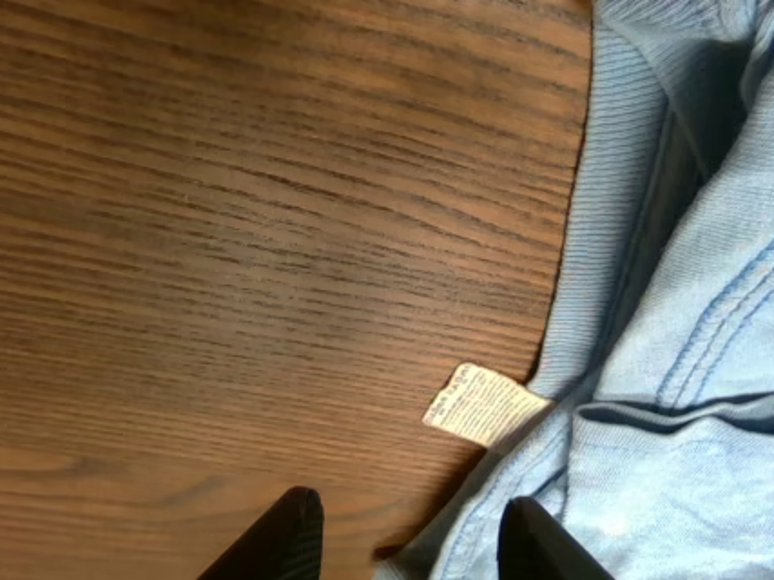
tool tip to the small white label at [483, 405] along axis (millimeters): 68
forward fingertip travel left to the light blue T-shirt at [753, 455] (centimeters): 6
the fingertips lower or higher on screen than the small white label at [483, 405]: lower
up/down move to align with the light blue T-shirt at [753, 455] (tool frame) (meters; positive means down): 0.03
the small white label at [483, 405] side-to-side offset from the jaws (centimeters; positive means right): 2
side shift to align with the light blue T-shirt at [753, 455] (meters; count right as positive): 0.09
